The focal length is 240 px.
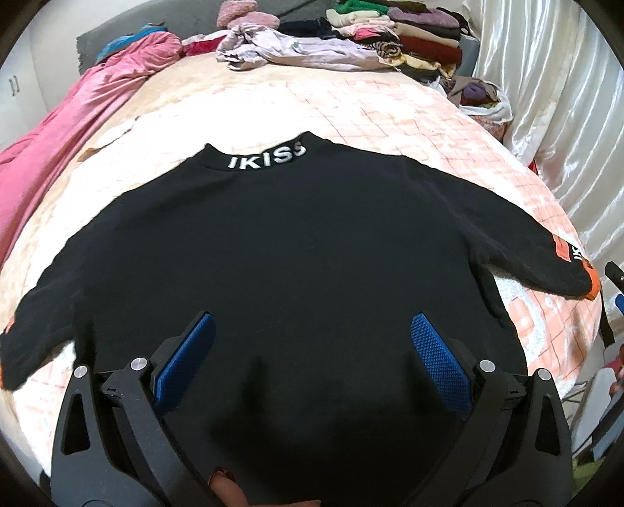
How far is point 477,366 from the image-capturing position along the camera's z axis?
2.43 inches

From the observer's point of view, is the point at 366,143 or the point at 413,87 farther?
the point at 413,87

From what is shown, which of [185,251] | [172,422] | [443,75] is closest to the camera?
[172,422]

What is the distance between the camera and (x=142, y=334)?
148mm

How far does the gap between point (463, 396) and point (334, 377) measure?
10.4 cm

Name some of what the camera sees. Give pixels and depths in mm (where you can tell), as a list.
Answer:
- collar band (265, 157)
- black sweatshirt (296, 249): 203 mm
- pink quilt (66, 129)
- white curtain (546, 78)
- crumpled lilac garment (288, 48): 630 mm

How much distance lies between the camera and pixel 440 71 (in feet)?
3.783

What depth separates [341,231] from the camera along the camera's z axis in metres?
0.216

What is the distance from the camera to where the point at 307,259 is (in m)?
0.198

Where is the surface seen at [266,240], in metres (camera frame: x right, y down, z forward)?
(-0.039, -0.007, 0.207)

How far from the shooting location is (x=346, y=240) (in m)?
0.210

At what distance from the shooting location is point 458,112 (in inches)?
18.45

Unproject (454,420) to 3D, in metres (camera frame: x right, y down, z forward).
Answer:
(0.108, 0.130, 0.123)

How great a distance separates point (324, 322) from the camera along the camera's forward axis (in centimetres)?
16.8

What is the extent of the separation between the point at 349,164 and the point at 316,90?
32.2cm

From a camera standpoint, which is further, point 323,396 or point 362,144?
point 362,144

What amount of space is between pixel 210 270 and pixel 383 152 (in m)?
0.276

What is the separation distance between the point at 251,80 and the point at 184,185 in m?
0.480
